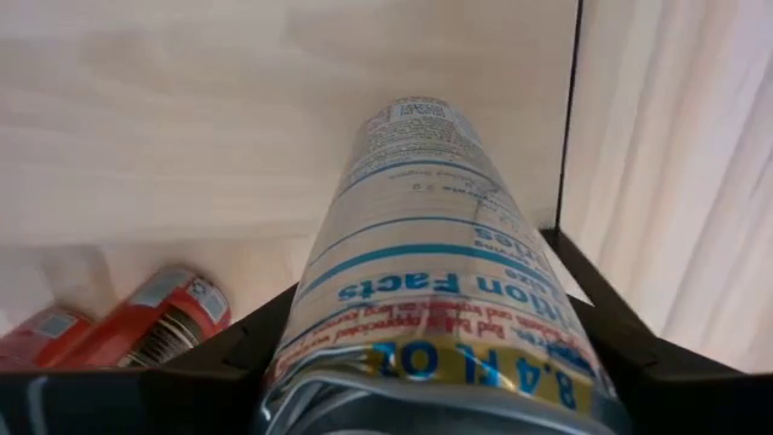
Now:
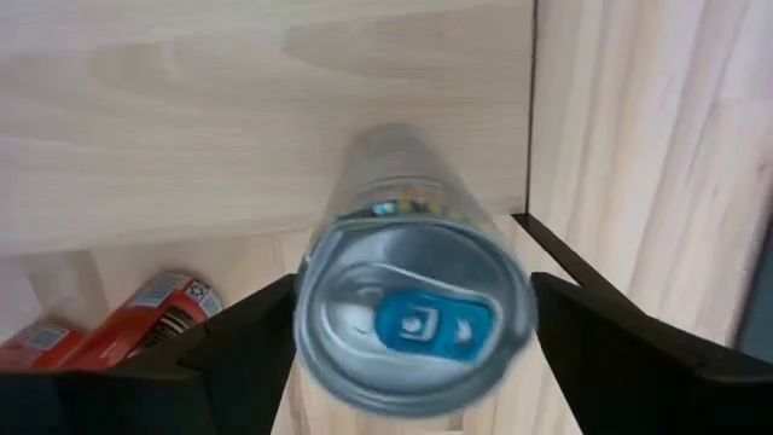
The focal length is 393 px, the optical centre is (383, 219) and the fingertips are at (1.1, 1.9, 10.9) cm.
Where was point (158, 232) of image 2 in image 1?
[157, 231]
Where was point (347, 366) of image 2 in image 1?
out of view
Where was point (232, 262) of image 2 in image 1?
[238, 262]
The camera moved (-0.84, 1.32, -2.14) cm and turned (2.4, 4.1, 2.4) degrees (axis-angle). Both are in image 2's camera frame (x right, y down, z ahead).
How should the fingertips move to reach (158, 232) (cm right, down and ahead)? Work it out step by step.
In image 1: (157, 231)
Lens distortion: small
Corrected for the turn = (157, 231) rotated by (-2.4, -4.1, -2.4) degrees = (118, 259)
Shift in x = 118 - 158 = -40 px
Pixels from centre = 118 - 383 = -265 px
Depth = (focal length * move right - pixels from centre * move ahead) / shift = (393 * (-0.84) - (-265) * (-2.14)) / (-40) = (-330.12 - 567.1) / (-40) = -897.22 / (-40) = 22.4 cm
Right of the camera = (x - centre x) * depth / focal length = (158 - 383) * 22.4 / 393 = -12.8 cm
Down from the camera = (y - centre y) * depth / focal length = (232 - 219) * 22.4 / 393 = 0.7 cm
From the fingertips = (right, down, depth) - fingertips = (-12.8, 0.7, 22.4) - (1.1, 1.9, 10.9) = (-13.9, -1.2, 11.5) cm
Between the fingers? no
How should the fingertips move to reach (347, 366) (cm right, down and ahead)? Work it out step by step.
In image 1: out of view, so can't triangulate
Depth: about 9.2 cm
Right of the camera = (x - centre x) * depth / focal length = (347 - 383) * 9.2 / 393 = -0.8 cm
Down from the camera = (y - centre y) * depth / focal length = (366 - 219) * 9.2 / 393 = 3.4 cm
From the fingertips = (right, down, depth) - fingertips = (-0.8, 3.4, 9.2) - (1.1, 1.9, 10.9) = (-1.9, 1.5, -1.7) cm
Between the fingers? yes
